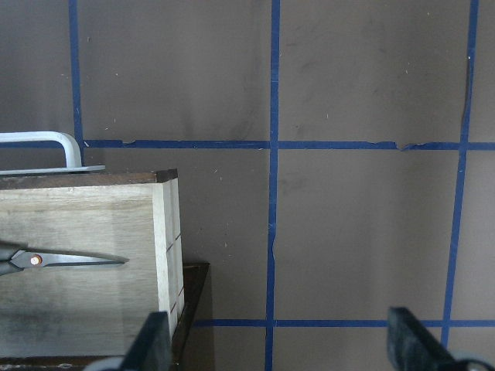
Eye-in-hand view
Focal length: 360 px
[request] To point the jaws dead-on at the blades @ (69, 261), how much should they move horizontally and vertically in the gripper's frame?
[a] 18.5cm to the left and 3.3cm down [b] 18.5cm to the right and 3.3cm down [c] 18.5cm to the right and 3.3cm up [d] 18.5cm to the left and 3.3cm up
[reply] [a]
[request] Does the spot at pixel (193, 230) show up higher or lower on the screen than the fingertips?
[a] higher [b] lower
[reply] [a]
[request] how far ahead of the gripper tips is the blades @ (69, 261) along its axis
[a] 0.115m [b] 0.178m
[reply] [b]
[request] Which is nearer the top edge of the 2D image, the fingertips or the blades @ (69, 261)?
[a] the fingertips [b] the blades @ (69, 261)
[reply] [b]
